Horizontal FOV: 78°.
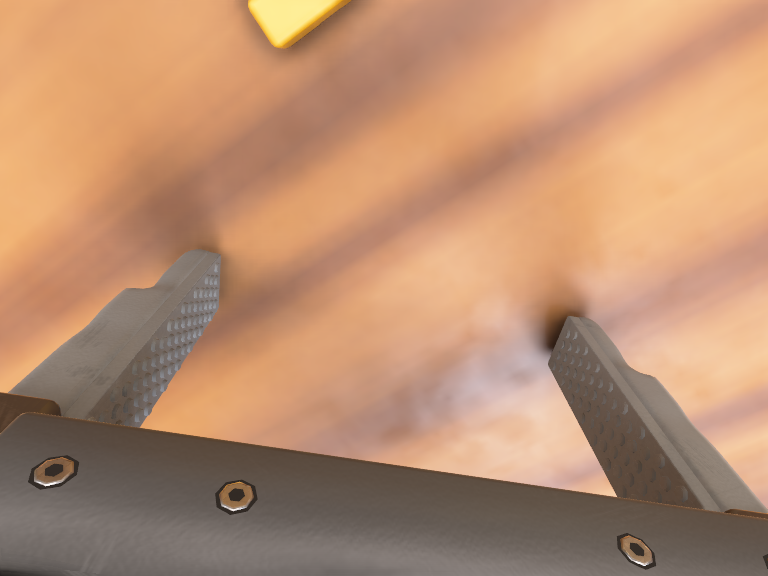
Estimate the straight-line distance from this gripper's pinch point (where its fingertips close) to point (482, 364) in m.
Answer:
0.039

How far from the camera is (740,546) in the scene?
64 mm

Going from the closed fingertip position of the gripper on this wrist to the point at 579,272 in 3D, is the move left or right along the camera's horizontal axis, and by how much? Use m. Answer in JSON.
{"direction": "right", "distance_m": 0.059}

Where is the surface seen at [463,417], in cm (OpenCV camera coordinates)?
(3.0, 4.9, 17.7)

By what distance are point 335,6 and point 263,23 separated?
1.7 centimetres

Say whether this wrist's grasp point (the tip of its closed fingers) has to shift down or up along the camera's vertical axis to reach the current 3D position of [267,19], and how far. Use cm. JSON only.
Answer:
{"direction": "up", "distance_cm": 7.0}

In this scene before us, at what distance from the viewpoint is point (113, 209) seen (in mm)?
141

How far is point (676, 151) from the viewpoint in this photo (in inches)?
5.24

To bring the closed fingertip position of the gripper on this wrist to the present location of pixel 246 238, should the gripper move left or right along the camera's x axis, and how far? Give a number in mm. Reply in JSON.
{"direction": "left", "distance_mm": 46}

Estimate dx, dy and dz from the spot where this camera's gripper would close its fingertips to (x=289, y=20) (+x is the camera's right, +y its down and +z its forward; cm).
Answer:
(-2.5, -7.0, -4.4)

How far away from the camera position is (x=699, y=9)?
118 millimetres

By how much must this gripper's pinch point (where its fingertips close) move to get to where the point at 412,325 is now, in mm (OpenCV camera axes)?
(7, 5, 6)

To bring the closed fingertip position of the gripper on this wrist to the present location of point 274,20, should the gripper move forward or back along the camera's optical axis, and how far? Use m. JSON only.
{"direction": "back", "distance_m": 0.044}

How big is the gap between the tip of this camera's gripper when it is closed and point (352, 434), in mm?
58

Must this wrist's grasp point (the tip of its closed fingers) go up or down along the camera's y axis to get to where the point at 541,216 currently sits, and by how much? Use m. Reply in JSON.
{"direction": "up", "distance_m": 0.029}

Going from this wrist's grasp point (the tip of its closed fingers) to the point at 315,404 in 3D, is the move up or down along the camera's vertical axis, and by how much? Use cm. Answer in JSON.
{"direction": "down", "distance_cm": 3.5}

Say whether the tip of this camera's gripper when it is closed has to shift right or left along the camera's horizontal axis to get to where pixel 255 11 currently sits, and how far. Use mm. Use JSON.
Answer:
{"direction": "left", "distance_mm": 33}

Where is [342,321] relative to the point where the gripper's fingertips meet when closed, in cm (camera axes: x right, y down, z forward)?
(-1.7, 0.4, 0.6)
